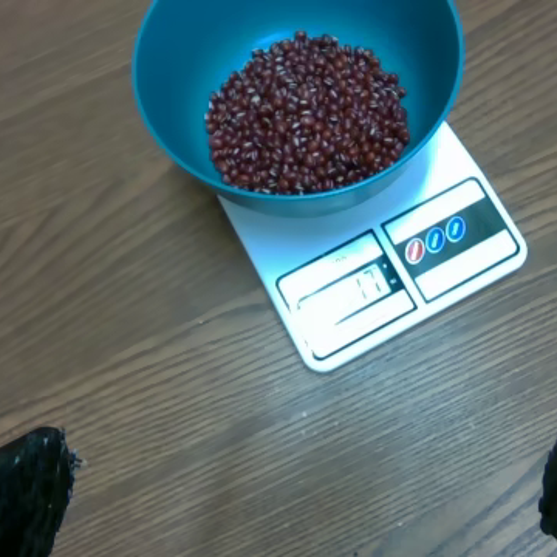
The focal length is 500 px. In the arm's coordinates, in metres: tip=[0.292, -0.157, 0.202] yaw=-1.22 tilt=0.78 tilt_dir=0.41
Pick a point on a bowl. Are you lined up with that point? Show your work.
Bowl: at (201, 36)
Going straight down, the gripper lands at: (336, 449)
Error right in the image ~ -0.076 m
Error up in the image ~ 0.233 m
Image right, in the arm's axes = (cos(yaw), sin(yaw)) = (cos(-1.22), sin(-1.22)) = (0.344, -0.939)
Image up, in the arm's axes = (-sin(yaw), cos(yaw)) = (0.939, 0.344)
Move = error right * image right + error up * image up = -0.076 * (0.344, -0.939) + 0.233 * (0.939, 0.344) = (0.193, 0.152) m
New position = tip + move = (0.292, -0.157) + (0.193, 0.152) = (0.485, -0.005) m
Distance to move = sqrt(0.193**2 + 0.152**2) = 0.246 m
Lined up (within 0.02 m)? 0.246 >= 0.02, so no
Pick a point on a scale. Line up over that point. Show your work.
Scale: at (364, 268)
Going straight down, the gripper lands at: (336, 449)
Error right in the image ~ 0.019 m
Error up in the image ~ 0.104 m
Image right, in the arm's axes = (cos(yaw), sin(yaw)) = (cos(-1.22), sin(-1.22)) = (0.344, -0.939)
Image up, in the arm's axes = (-sin(yaw), cos(yaw)) = (0.939, 0.344)
Move = error right * image right + error up * image up = 0.019 * (0.344, -0.939) + 0.104 * (0.939, 0.344) = (0.104, 0.018) m
New position = tip + move = (0.292, -0.157) + (0.104, 0.018) = (0.396, -0.139) m
Distance to move = sqrt(0.104**2 + 0.018**2) = 0.106 m
Already lined up (within 0.02 m)? 0.106 >= 0.02, so no
